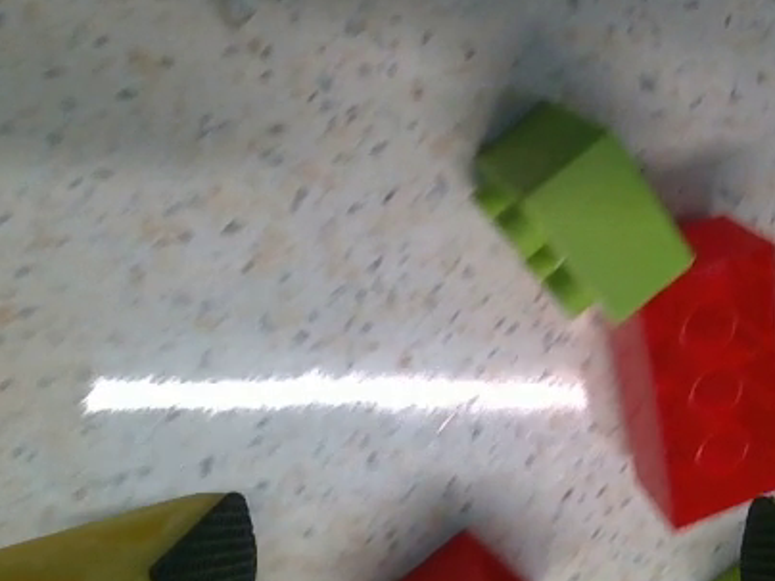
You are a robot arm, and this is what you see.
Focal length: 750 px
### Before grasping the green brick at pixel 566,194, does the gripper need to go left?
Nope.

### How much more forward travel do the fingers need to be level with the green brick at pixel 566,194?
48mm.

